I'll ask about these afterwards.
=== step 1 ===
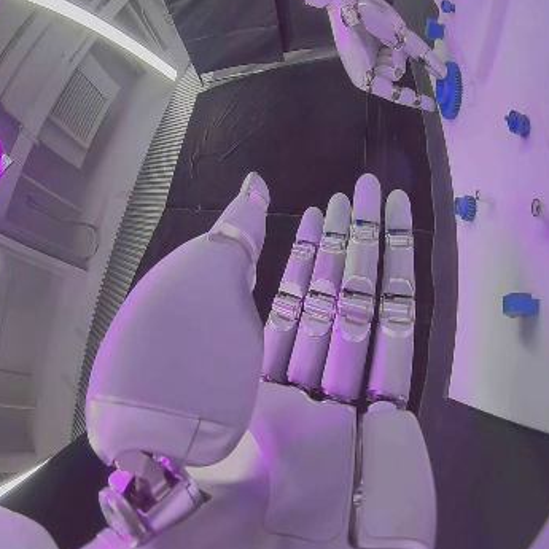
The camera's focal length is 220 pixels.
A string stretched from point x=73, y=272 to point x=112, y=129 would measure 1.17 m.
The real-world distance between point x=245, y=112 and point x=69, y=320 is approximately 1.86 m.
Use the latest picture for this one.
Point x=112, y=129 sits 1.52 m from the camera.
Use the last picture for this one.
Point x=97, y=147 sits 1.45 m from the camera.
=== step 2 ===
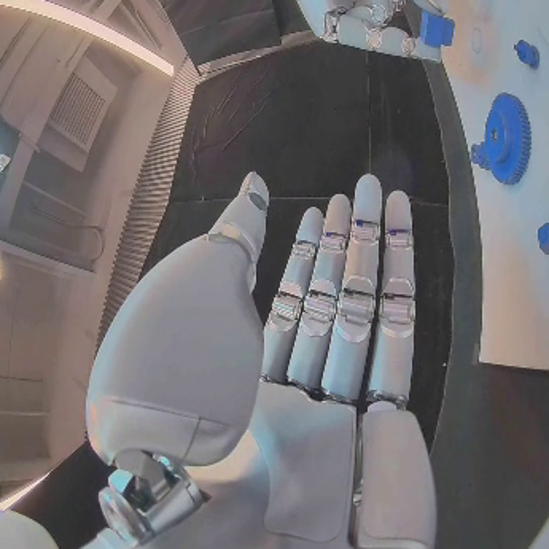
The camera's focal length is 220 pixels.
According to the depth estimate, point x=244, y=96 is 1.03 m from the camera.
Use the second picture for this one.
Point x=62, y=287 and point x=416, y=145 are 2.40 m apart.
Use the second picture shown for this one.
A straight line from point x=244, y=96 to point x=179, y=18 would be 0.61 m long.
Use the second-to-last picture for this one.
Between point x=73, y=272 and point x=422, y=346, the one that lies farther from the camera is point x=73, y=272.
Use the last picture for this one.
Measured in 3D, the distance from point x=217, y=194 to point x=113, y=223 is 1.11 m.
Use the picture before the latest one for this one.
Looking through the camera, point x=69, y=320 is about 1.25 m away.
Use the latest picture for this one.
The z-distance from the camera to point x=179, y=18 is 0.85 m.
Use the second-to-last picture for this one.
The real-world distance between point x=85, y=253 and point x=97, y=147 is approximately 0.84 m.
